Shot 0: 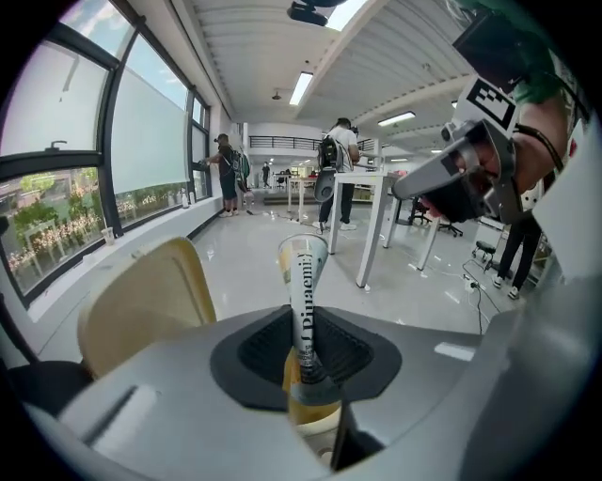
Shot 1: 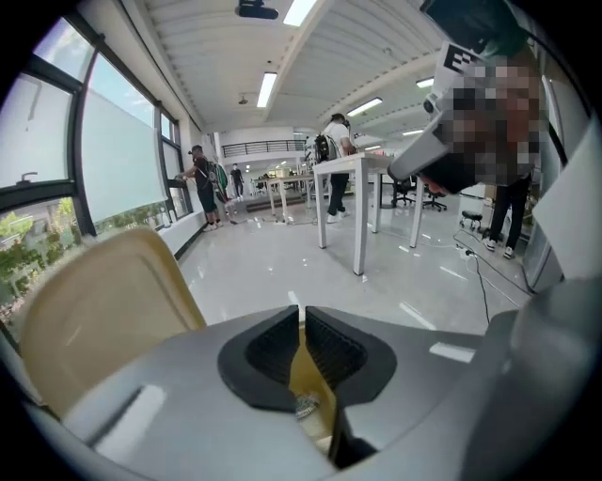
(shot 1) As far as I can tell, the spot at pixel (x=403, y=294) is 0.7 m from the camera.
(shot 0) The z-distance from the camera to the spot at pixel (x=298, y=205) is 3.9 m.
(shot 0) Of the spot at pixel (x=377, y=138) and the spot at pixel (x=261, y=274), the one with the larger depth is the spot at pixel (x=377, y=138).
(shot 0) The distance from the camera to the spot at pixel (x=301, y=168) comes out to 4.8 m.
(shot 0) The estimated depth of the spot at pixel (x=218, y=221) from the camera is 2.4 m.
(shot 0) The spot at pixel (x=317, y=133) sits 4.3 m from the camera.
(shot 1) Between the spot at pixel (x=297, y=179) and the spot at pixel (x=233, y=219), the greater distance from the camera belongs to the spot at pixel (x=233, y=219).
